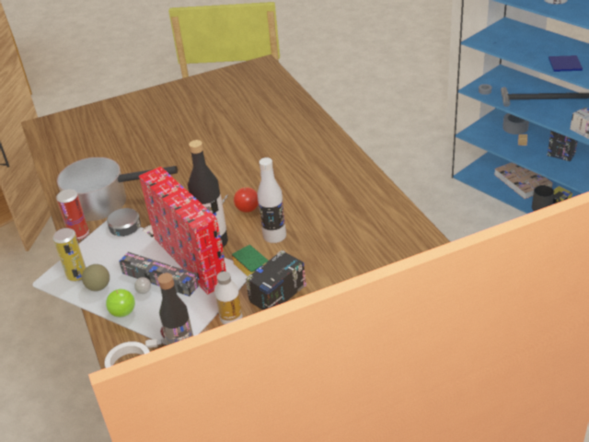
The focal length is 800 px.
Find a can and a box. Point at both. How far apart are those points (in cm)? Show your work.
Can: pixel (123, 222), depth ≈ 208.3 cm
Box: pixel (276, 281), depth ≈ 180.6 cm
Offset in the image plane ≈ 42.7 cm
Depth offset = 208.3 - 180.6 = 27.7 cm
Distance = sqrt(offset in the image plane^2 + depth offset^2) = sqrt(42.7^2 + 27.7^2) = 50.9 cm
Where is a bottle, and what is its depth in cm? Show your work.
Location: (173, 312)
Edges: (159, 311), (185, 304)
Size in the image = sqrt((185 - 159)^2 + (311 - 304)^2) = 27 px
True size ≈ 5.4 cm
Distance from the camera = focal length * true size / size in the image = 800 * 5.4 / 27 = 160.0 cm
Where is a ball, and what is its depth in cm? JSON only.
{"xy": [143, 285], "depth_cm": 188.9}
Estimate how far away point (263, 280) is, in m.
1.81
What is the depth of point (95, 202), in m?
2.12
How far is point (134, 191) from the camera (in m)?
2.25
